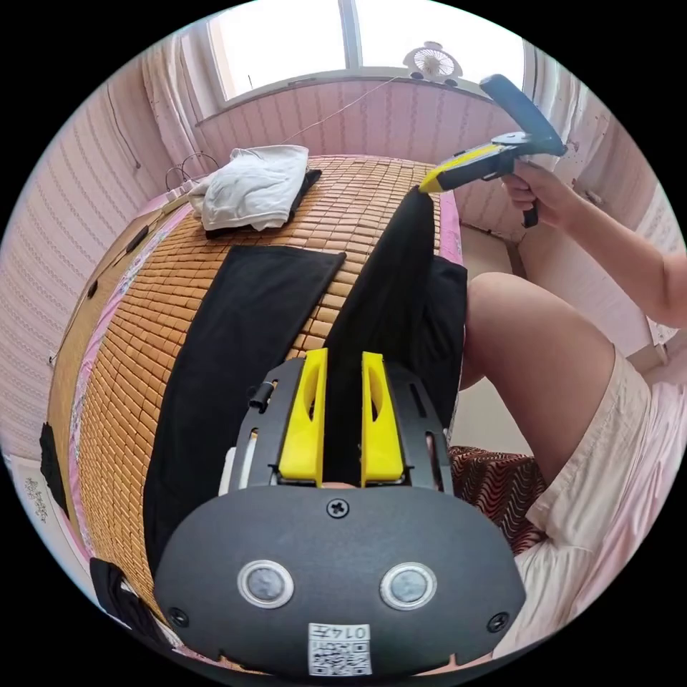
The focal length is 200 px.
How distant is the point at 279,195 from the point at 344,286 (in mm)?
289

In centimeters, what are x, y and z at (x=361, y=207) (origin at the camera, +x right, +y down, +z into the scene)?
(3.0, -31.8, 38.6)

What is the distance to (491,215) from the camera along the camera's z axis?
0.995m

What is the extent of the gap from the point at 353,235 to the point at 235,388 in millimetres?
336

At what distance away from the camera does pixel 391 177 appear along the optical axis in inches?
17.46

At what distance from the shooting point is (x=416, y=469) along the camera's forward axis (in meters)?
0.060

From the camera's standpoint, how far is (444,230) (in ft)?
1.147

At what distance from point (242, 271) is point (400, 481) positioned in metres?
0.410

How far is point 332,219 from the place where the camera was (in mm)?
376

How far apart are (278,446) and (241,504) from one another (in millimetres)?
25

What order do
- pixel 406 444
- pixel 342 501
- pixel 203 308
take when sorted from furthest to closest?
pixel 203 308, pixel 406 444, pixel 342 501

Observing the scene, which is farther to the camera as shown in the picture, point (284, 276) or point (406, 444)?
point (284, 276)

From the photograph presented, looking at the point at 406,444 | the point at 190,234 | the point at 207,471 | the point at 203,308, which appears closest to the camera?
the point at 406,444

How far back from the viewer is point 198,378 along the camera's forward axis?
0.268 metres

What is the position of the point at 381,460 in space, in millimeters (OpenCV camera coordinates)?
(12, 39, 64)

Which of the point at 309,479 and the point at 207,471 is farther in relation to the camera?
the point at 207,471

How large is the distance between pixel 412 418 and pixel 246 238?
19.25 inches

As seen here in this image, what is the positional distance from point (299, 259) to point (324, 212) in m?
0.156

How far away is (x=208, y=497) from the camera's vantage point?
206mm

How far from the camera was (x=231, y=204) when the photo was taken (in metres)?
0.339

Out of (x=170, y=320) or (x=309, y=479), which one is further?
(x=170, y=320)

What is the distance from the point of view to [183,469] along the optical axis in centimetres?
21.9

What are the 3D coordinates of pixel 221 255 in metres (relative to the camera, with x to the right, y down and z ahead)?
(-0.286, -0.215, 0.375)
